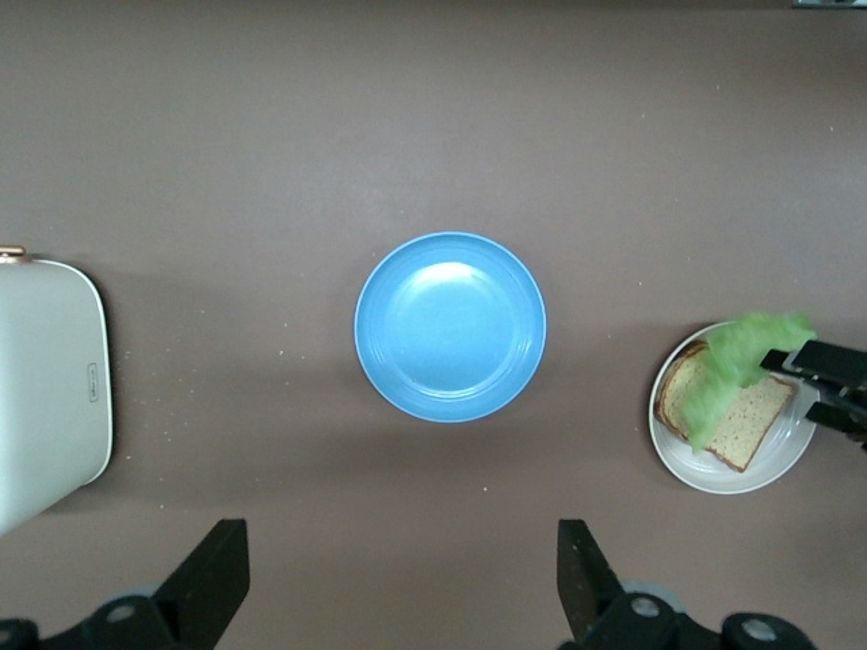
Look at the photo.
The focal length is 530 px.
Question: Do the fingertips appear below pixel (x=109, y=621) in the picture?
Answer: No

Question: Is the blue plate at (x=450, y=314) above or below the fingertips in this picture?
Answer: Above

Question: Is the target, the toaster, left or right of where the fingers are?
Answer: Left

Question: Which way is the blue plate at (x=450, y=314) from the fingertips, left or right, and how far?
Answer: Right: 2.3 cm

